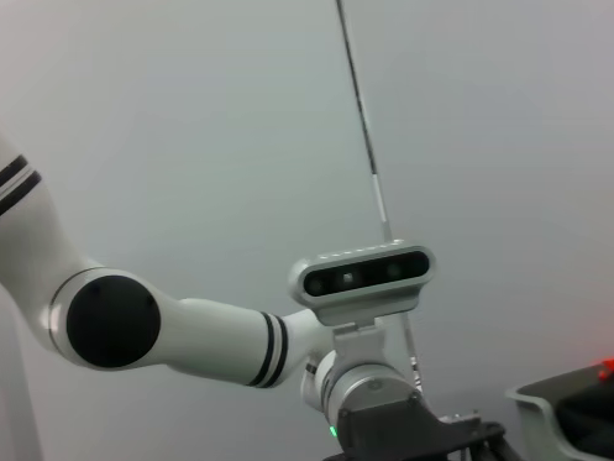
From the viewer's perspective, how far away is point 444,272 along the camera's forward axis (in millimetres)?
736

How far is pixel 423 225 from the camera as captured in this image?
738 millimetres

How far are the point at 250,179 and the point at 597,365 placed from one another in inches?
15.23

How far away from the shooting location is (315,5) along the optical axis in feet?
2.471

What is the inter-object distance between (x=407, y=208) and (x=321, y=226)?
8.6 centimetres

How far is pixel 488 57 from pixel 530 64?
0.041 meters

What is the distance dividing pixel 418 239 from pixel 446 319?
8.4 centimetres

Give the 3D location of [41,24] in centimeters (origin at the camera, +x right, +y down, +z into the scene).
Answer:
(-27.0, -21.0, 77.7)

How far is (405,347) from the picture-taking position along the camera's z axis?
28.76 inches

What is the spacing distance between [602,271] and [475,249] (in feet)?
0.405

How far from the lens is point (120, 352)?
1.427ft

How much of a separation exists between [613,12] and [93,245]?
562 mm

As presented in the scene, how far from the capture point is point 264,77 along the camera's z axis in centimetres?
75.7

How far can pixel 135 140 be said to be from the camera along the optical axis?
0.767m

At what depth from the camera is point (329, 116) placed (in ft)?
2.458

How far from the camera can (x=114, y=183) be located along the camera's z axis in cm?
76.9

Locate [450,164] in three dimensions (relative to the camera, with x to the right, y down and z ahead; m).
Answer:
(0.141, -0.065, 0.739)

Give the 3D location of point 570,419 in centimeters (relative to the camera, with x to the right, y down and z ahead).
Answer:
(18.9, 13.6, 53.6)
